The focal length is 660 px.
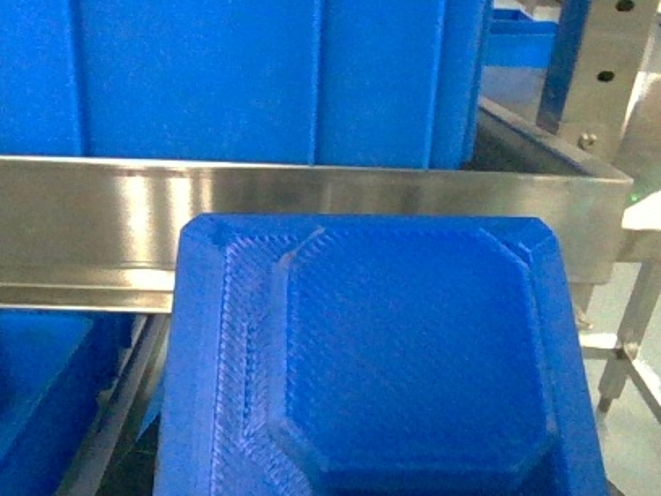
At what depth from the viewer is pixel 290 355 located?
0.06m

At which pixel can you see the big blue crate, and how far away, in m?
[201, 15], 0.349 m

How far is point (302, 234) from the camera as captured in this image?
0.07 metres

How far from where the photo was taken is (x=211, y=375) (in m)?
0.06

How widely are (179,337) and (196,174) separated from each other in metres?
0.31

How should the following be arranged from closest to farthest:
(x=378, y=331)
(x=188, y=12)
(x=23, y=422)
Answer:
(x=378, y=331) → (x=188, y=12) → (x=23, y=422)

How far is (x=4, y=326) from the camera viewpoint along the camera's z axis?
3.267 feet

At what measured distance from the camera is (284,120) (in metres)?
0.37

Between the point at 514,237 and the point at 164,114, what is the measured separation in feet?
1.08

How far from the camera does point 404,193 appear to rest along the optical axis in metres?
0.38

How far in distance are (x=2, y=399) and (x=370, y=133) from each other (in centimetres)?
91.0

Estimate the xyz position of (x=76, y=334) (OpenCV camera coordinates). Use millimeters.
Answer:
(-395, 135, 999)

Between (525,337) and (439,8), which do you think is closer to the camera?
(525,337)

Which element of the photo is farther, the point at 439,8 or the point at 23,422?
the point at 23,422

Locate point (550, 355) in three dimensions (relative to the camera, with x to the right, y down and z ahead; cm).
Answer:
(2.1, 1.1, 6.4)

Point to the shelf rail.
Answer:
(167, 209)

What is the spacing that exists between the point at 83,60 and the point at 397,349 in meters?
0.34

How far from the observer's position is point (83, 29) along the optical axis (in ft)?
1.15

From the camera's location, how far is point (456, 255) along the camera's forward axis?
69 millimetres
